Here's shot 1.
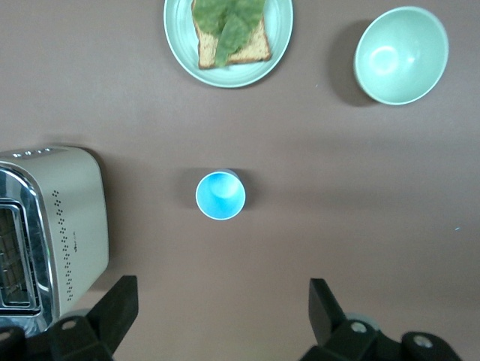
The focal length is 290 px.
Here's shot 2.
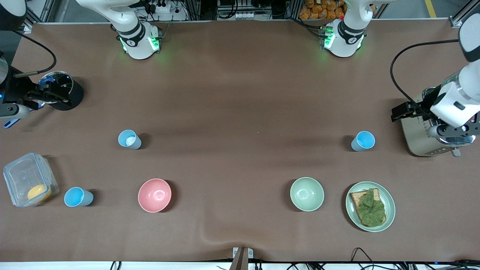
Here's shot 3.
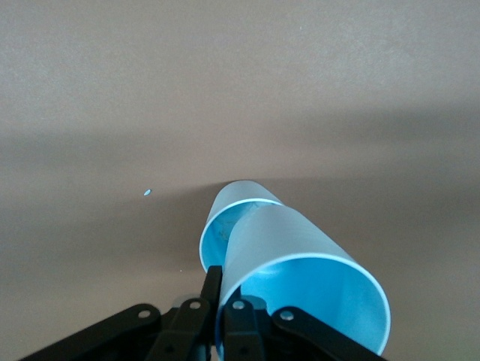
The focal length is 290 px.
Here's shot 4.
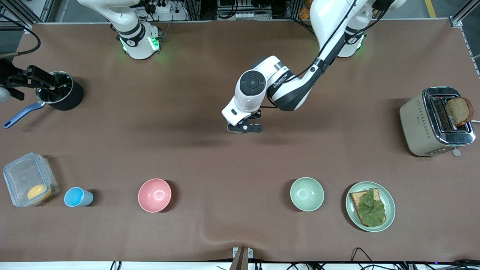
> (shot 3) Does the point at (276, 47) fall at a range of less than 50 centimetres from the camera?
yes
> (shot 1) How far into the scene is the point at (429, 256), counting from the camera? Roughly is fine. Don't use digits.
fifty-six centimetres
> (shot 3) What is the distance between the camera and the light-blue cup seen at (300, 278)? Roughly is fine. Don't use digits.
nineteen centimetres
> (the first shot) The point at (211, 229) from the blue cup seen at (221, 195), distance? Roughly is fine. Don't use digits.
seven centimetres
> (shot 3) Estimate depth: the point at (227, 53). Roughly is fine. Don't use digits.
twenty-four centimetres
